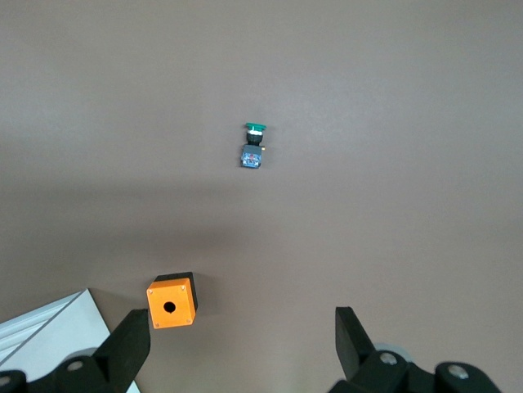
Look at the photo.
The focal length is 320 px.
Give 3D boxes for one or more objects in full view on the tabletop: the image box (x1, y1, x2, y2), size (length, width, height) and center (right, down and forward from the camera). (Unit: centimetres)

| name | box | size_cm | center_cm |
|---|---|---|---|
| small blue toy figure | [241, 123, 266, 169] | [7.8, 3.6, 2.6] | [-1.4, -9.2, 57.5] |

